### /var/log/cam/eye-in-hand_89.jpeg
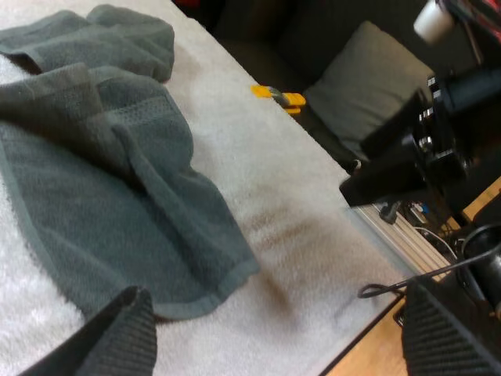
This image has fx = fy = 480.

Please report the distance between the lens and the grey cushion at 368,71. Somewhere near 1264 mm.
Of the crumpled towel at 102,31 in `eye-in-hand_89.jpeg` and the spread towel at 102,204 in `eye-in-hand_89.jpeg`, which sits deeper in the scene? That would be the crumpled towel.
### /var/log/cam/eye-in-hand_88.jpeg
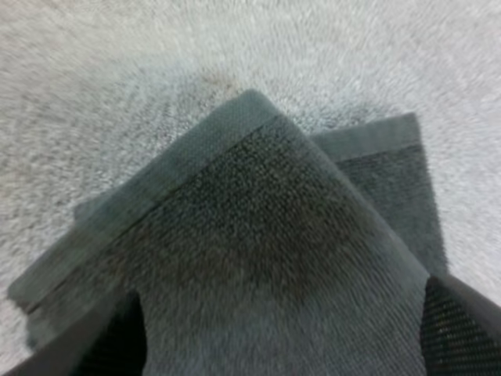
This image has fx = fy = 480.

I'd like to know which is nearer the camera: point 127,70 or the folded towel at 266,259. The folded towel at 266,259 sits closer.
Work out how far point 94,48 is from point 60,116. Around 35 mm.
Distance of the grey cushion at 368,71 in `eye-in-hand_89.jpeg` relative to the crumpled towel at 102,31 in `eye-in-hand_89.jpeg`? roughly 846 mm
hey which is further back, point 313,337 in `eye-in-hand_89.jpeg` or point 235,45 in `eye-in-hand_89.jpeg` Point 235,45 in `eye-in-hand_89.jpeg` is further.
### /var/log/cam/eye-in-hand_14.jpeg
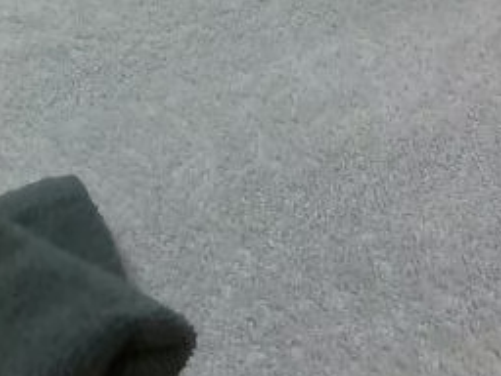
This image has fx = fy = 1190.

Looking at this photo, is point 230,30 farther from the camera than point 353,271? Yes.
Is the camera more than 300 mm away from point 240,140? Yes.
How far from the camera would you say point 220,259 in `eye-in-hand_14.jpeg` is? The camera is 436 mm from point 220,259 in `eye-in-hand_14.jpeg`.
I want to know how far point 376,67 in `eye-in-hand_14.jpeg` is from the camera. Depth: 500 mm.
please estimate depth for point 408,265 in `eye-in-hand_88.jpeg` 183 mm from the camera.
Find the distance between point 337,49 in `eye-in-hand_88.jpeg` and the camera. The camera is 220 mm from point 337,49 in `eye-in-hand_88.jpeg`.
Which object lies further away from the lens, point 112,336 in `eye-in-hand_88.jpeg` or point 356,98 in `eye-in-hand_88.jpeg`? Point 356,98 in `eye-in-hand_88.jpeg` is further away.
